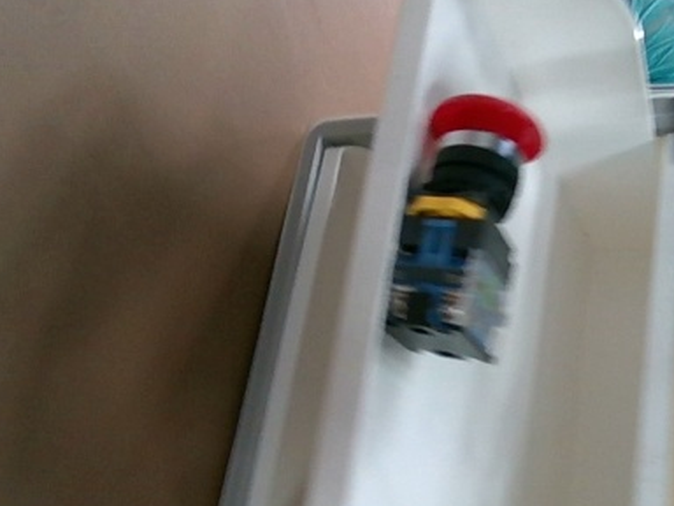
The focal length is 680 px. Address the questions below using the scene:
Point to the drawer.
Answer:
[439,459]

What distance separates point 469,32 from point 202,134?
0.146 metres

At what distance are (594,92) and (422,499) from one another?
198 mm

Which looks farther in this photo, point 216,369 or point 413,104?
point 216,369

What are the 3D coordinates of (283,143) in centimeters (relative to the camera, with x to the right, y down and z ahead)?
(-3.0, -6.3, 40.8)

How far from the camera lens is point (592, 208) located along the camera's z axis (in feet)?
1.202

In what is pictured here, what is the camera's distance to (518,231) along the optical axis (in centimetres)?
32.9

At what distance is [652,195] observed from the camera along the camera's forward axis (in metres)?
0.345

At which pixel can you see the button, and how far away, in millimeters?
[457, 231], 209 millimeters

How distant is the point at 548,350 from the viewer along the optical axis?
0.339m

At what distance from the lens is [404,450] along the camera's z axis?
0.244 m

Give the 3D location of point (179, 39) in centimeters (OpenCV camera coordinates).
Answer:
(-7.2, -9.9, 33.7)

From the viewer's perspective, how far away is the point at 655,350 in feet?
0.942

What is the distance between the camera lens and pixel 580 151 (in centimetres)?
34.8

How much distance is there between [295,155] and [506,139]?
8.23 inches

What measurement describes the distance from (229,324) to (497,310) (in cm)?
18.9

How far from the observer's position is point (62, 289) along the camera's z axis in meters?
0.285

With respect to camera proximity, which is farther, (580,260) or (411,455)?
(580,260)

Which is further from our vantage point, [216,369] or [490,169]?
[216,369]
